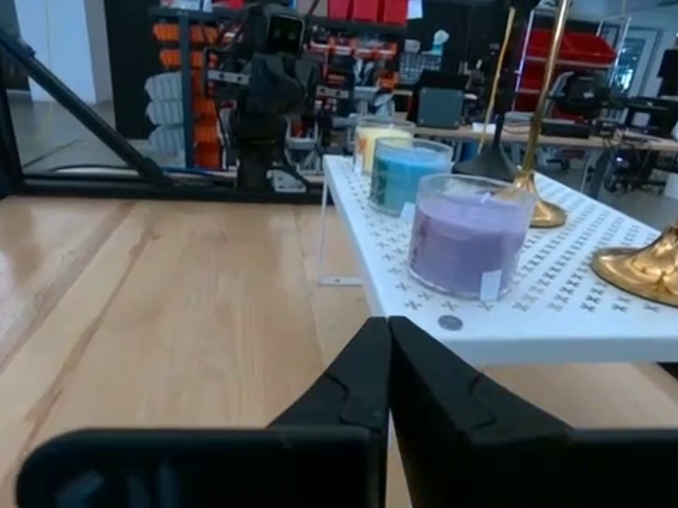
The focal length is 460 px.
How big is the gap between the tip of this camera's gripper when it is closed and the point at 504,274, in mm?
106

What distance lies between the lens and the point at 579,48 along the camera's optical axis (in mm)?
3953

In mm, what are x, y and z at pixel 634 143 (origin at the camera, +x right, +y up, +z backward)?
(1742, 652, -2672)

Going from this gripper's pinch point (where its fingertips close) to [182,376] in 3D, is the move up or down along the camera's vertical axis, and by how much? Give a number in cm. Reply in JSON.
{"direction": "down", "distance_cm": 7.3}

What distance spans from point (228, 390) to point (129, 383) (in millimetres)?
72

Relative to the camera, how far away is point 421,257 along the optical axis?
0.668 ft

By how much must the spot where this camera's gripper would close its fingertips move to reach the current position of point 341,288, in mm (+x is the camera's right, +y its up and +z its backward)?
(-9, -18, -384)

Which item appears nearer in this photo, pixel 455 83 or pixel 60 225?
pixel 60 225

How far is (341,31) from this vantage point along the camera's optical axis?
2.315m

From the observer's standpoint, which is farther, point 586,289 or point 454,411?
point 586,289

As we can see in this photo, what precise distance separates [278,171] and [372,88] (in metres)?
1.744

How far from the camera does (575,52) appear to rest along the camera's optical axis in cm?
395.0

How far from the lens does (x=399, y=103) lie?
2.651m

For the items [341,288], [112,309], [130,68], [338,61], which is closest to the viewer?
[112,309]

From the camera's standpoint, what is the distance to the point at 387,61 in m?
2.387

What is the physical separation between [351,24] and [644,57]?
375.3 centimetres

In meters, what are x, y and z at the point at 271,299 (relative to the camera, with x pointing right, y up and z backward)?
(-0.067, -0.046, -0.459)

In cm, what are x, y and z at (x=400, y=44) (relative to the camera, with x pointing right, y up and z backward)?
(32.0, 109.3, -238.5)

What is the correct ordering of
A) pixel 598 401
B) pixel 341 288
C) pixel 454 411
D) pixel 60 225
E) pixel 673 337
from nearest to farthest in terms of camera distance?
1. pixel 454 411
2. pixel 673 337
3. pixel 598 401
4. pixel 341 288
5. pixel 60 225

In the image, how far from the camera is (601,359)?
0.596ft

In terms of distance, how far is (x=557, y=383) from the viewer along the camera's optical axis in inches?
15.35

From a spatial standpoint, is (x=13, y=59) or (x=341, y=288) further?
(x=13, y=59)

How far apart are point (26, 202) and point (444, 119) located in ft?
6.912

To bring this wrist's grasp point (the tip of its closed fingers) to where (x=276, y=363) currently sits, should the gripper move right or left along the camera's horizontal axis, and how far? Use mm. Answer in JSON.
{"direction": "left", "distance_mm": 61}

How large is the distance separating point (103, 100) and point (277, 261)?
4.753m

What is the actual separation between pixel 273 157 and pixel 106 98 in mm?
4516

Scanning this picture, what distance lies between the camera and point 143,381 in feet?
1.097
